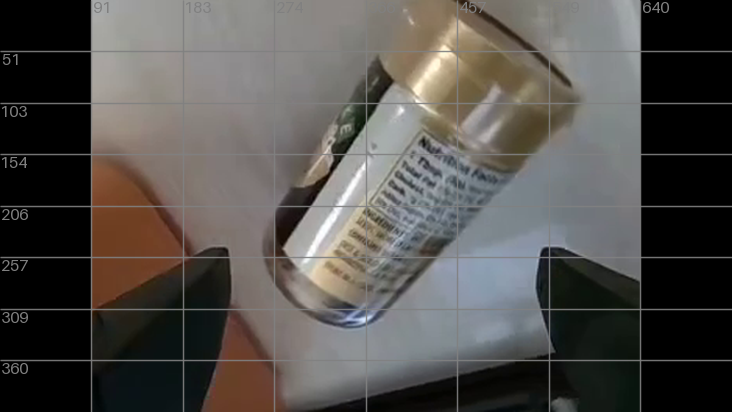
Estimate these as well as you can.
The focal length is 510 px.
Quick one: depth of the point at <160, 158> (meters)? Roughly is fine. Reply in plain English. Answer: Around 0.22 m.
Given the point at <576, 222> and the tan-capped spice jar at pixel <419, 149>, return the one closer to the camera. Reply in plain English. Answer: the tan-capped spice jar at pixel <419, 149>
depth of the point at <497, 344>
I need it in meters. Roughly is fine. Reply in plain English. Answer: It's 0.26 m away.
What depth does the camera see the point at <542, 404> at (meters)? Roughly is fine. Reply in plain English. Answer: Maybe 0.27 m.
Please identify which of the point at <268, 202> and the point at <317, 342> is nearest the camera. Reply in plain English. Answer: Looks like the point at <268, 202>.
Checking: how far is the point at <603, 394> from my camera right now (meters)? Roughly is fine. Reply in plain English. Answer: Estimated at 0.09 m.
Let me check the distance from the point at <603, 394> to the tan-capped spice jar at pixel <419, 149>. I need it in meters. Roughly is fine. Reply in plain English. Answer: Roughly 0.08 m.
